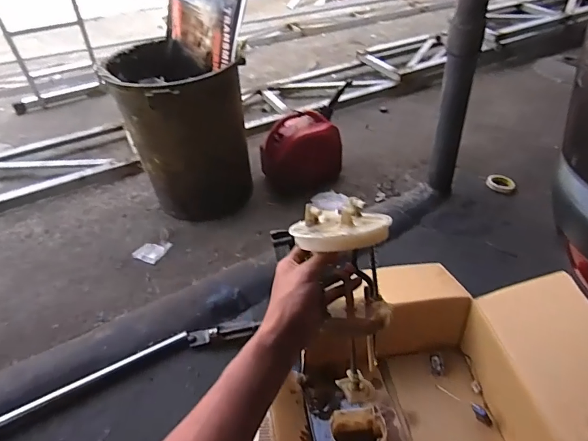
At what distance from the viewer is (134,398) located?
3.430 ft

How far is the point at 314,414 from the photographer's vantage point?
97.7 centimetres

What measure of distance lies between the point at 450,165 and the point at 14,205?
5.651 feet

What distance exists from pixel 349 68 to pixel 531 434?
2177 millimetres

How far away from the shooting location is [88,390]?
1.06m

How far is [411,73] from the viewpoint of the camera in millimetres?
2267

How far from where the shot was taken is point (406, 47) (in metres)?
2.48

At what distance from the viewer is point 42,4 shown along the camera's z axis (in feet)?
7.16

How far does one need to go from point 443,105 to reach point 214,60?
2.534 feet

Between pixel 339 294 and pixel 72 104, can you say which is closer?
pixel 339 294

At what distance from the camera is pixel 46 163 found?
1.94 m

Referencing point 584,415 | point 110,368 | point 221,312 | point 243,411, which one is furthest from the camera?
point 221,312

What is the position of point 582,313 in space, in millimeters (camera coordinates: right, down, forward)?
(534, 172, 741)

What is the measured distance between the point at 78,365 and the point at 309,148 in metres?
1.04

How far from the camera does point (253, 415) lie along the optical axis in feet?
1.38

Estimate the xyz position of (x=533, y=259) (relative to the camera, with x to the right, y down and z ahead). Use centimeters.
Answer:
(73.8, 12.1, 123.8)

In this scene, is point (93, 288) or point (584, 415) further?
point (93, 288)

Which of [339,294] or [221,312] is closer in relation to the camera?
[339,294]

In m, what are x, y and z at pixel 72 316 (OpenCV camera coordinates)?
(-0.671, 0.290, 1.260)

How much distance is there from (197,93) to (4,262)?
916 mm

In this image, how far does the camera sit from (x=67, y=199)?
5.643ft

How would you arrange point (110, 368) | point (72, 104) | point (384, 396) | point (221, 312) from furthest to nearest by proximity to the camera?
point (72, 104)
point (221, 312)
point (110, 368)
point (384, 396)

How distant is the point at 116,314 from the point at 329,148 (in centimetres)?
95.2
